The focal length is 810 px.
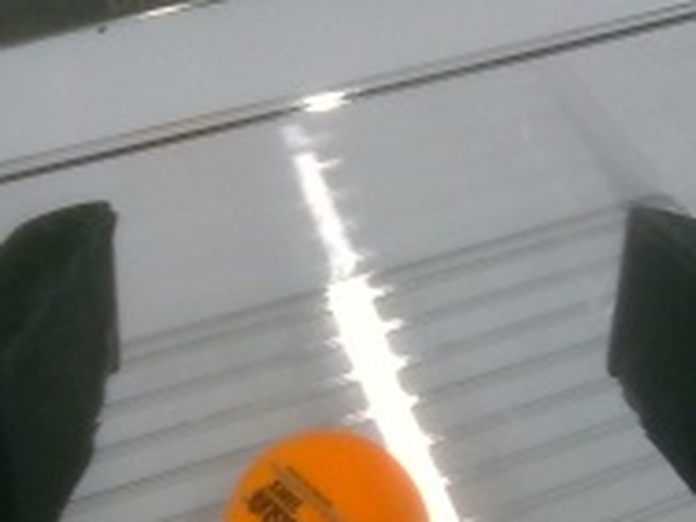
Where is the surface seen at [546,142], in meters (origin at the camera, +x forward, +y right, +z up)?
(0.238, 0.058, 0.035)

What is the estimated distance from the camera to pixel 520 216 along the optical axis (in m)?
0.225

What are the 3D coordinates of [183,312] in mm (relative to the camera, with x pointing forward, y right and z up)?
(204, -42, -13)

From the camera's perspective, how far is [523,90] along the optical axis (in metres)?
0.247

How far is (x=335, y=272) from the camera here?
21.3 cm

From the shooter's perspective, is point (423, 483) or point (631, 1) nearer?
point (423, 483)

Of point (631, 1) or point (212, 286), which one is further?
point (631, 1)

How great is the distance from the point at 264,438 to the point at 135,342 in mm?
41

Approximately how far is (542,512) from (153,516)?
8.6 centimetres

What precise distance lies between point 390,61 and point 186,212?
0.087m

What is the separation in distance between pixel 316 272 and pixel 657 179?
101 mm

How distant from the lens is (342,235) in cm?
21.8

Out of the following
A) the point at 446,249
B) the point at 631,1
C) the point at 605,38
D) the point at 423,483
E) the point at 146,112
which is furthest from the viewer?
the point at 631,1

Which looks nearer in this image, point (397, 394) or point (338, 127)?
point (397, 394)

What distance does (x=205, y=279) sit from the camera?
0.208 meters

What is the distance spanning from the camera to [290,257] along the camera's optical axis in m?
0.213

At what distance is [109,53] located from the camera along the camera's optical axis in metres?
0.251

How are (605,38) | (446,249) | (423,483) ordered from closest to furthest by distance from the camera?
1. (605,38)
2. (423,483)
3. (446,249)

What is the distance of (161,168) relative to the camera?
221 millimetres

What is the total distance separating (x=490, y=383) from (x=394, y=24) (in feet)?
0.423

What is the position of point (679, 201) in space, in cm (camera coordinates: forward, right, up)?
(23.0, 9.2, 1.7)

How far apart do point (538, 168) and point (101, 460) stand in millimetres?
141

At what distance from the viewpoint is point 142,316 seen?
0.664 ft
